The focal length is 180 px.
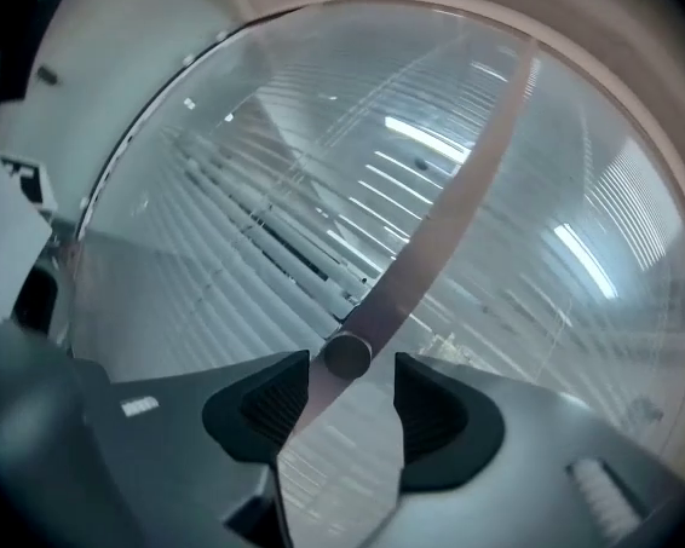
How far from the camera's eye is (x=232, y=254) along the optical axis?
7.71 inches

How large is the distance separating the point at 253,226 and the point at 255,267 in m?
0.050

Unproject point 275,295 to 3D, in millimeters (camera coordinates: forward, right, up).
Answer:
(177, -67, -22)

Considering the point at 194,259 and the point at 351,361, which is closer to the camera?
the point at 351,361

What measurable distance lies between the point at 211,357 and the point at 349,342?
0.598 feet

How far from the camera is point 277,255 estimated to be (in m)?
0.184

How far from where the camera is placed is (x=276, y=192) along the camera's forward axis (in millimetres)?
200

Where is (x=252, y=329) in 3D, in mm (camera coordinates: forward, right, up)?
(176, -93, -57)

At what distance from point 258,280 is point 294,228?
0.066 meters

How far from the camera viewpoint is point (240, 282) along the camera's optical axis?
0.187m

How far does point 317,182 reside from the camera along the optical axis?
18.7 cm

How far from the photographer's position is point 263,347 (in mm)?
170

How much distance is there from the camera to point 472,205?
11.4 centimetres

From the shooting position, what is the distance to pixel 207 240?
209mm

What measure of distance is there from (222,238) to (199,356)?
14.8 centimetres

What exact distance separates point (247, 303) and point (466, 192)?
0.743 feet

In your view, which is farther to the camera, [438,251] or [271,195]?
[271,195]

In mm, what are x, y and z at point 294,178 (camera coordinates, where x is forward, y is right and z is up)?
(197, -57, 112)

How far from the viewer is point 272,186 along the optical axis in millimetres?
203

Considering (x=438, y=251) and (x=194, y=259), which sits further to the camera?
(x=194, y=259)
